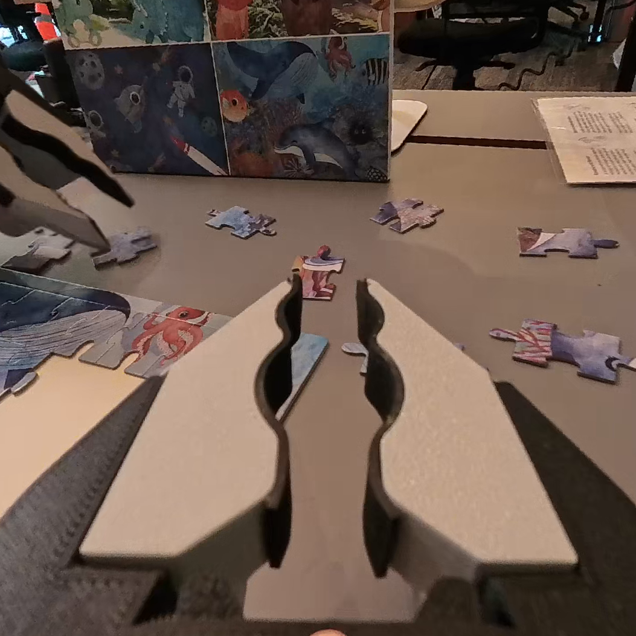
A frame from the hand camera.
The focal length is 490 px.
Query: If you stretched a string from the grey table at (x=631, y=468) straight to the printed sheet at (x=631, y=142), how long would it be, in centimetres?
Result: About 35.1 centimetres apart.
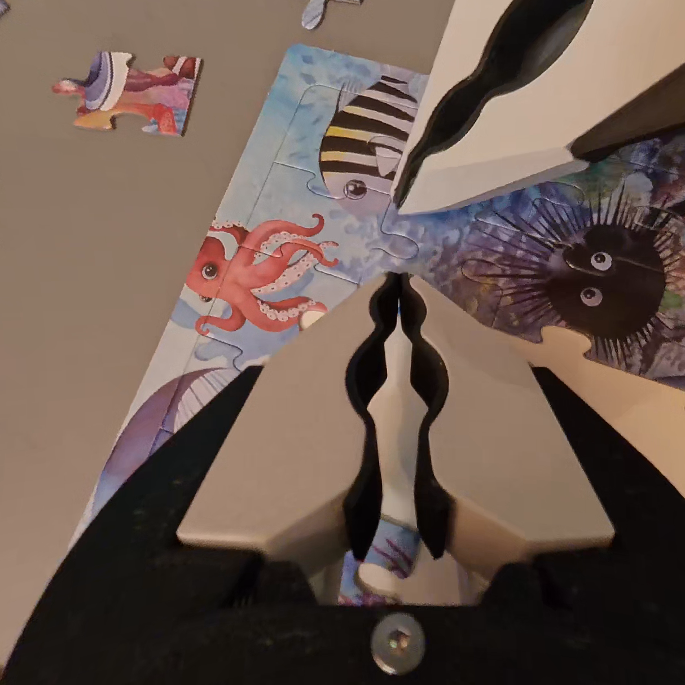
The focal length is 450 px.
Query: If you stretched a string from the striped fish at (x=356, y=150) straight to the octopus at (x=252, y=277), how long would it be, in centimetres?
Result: About 6.0 centimetres apart.
